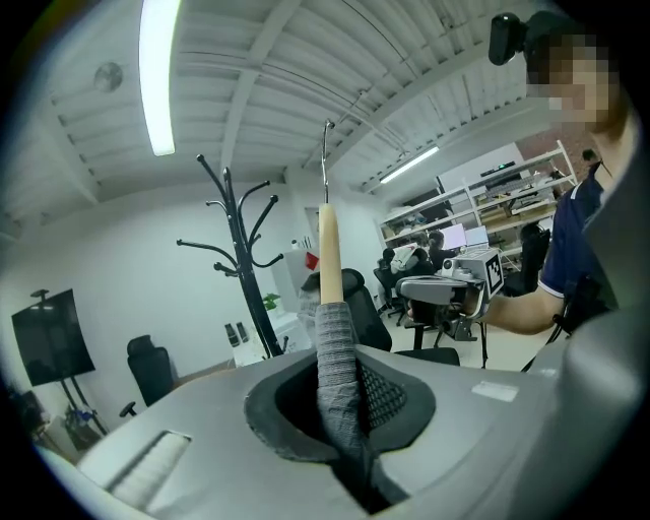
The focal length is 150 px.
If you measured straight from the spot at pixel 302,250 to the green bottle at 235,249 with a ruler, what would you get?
No green bottle in view, so I can't say.
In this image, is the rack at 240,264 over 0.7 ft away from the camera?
yes
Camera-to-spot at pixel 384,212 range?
12.3 ft
